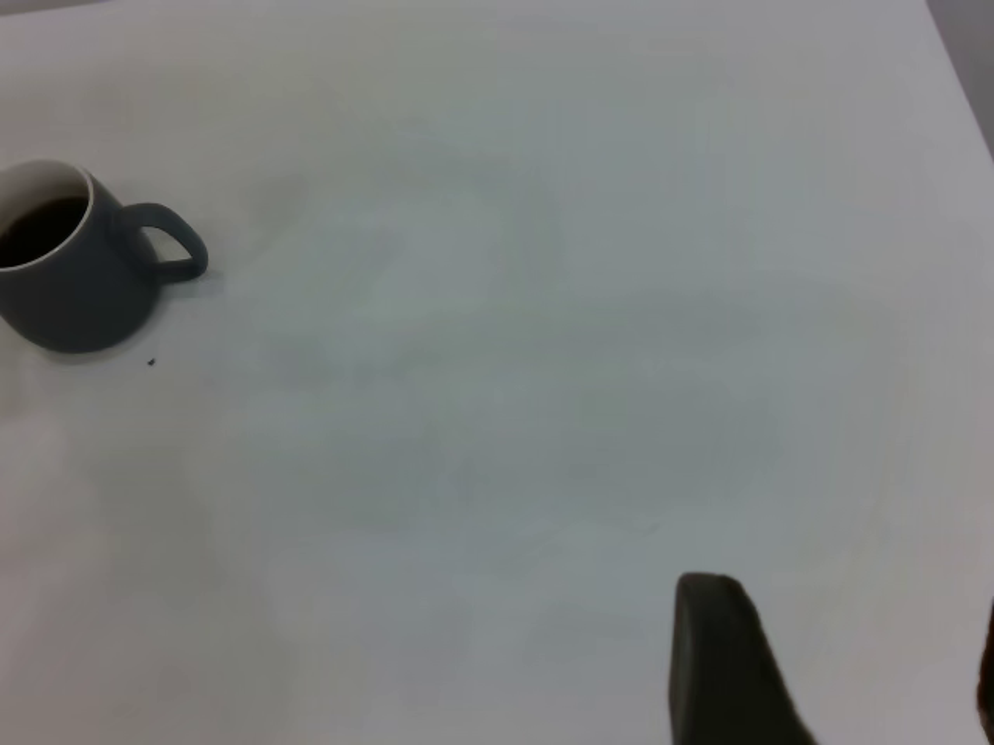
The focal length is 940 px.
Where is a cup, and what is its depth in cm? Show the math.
Position in the image: (84, 275)
Endpoints: (104, 187), (104, 348)
Apparent size = 348 - 187 = 161 px
Actual size ~ 9.6 cm
Depth = focal length * actual size / apparent size = 940 * 9.6 / 161 = 56.0 cm
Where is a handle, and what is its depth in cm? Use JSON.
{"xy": [140, 216], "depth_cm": 53.5}
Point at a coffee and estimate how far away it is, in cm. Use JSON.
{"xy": [42, 228], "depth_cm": 55.0}
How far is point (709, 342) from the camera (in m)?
0.537
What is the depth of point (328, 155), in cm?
62.3
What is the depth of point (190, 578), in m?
0.490
